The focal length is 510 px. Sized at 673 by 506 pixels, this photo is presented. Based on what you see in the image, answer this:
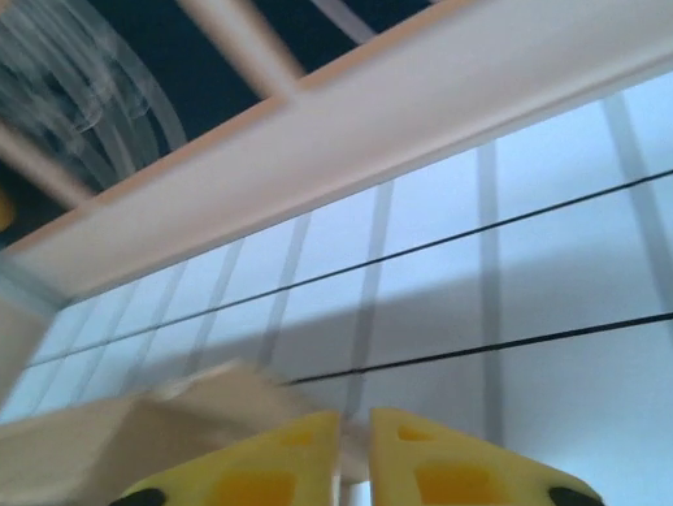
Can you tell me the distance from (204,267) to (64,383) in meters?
0.237

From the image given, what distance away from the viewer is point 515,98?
43.4 cm

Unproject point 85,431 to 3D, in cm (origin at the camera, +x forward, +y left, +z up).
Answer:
(22.0, 10.7, -7.6)

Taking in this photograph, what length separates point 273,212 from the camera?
58.5 cm

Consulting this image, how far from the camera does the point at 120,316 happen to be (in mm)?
661

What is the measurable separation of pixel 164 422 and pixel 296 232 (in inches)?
12.82

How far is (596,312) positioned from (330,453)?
25.7cm

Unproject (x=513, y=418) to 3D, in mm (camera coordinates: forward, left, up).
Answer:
(279, -97, -90)

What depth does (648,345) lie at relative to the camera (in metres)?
0.259

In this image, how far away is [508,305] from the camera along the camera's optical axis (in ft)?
1.064

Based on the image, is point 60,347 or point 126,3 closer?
point 126,3

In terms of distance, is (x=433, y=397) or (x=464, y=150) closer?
(x=433, y=397)

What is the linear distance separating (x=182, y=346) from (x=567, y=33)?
44.9 cm

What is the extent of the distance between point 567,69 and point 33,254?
757 mm

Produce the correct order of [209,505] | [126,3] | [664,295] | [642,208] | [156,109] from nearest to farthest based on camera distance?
1. [209,505]
2. [664,295]
3. [642,208]
4. [126,3]
5. [156,109]

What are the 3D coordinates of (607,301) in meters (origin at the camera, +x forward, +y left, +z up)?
(0.287, -0.153, -0.027)

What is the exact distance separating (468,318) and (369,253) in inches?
4.91

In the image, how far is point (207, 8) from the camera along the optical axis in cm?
43.0

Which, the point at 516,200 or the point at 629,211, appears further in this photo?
the point at 516,200

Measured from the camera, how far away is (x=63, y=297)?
0.856 metres

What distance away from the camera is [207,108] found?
20.12 inches

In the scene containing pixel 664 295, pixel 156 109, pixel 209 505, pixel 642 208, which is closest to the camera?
pixel 209 505

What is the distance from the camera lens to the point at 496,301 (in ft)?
1.087
